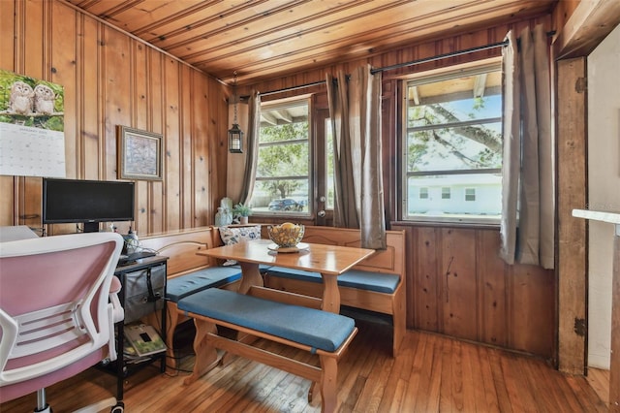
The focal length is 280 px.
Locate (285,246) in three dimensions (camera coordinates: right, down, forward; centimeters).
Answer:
(-18, 30, 206)

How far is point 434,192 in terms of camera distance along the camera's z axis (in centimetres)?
261

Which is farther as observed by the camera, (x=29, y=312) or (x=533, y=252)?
(x=533, y=252)

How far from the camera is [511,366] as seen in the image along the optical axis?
203cm

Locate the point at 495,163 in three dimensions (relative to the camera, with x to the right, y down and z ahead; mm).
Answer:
(1594, -370, 2375)

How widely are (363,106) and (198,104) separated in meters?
1.84

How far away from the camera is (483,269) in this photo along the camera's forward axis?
2355 mm

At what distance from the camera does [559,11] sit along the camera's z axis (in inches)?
77.7

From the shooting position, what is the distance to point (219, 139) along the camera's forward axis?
11.2 ft

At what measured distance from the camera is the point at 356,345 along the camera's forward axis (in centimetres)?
233

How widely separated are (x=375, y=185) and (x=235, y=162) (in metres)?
1.79

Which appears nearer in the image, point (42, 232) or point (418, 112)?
point (42, 232)

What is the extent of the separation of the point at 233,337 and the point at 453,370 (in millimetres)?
1751

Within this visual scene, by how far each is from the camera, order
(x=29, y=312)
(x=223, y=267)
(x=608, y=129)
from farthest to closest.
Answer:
(x=223, y=267) > (x=608, y=129) > (x=29, y=312)

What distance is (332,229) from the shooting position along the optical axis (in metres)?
2.85

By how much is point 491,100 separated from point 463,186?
0.77 m

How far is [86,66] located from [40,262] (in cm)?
188

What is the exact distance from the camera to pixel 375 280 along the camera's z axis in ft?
7.50

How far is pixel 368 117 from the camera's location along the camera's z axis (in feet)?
8.45

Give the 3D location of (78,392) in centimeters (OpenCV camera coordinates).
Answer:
(-145, 116, 173)

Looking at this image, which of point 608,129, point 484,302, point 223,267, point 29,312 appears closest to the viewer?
point 29,312

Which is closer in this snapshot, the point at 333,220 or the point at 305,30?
the point at 305,30

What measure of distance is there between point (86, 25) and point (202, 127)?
1243 mm
